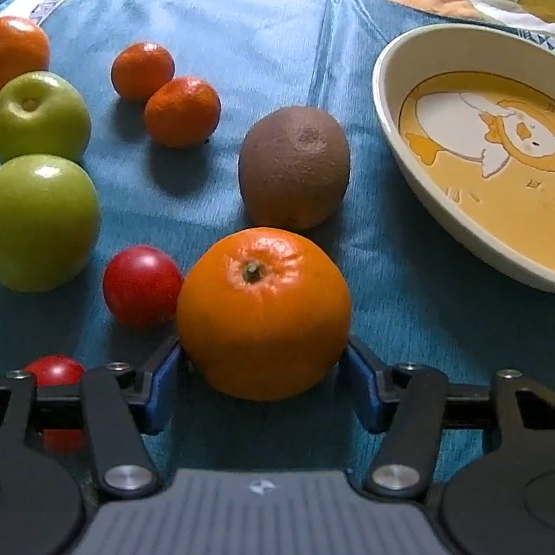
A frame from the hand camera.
Prompt: For reaching the big orange @ x=264, y=308, does the kiwi go up or down in the picture?
Response: Down

Prompt: Is the width of the big orange @ x=264, y=308 under 8 cm?
Response: Yes

Prompt: When the big orange @ x=264, y=308 is moved over to the kiwi, does it end up farther from the camera or closer to it?
Response: Farther

